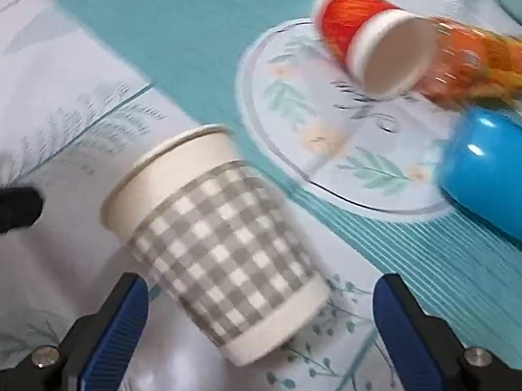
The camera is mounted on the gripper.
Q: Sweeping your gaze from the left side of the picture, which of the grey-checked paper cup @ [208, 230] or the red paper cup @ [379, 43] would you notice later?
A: the red paper cup
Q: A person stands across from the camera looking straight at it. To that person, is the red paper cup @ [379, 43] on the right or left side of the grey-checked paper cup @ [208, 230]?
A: left
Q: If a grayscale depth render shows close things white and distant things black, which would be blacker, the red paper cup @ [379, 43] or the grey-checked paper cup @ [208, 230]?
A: the red paper cup
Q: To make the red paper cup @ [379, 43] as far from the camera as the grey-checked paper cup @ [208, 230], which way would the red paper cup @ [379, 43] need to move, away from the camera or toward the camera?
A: toward the camera
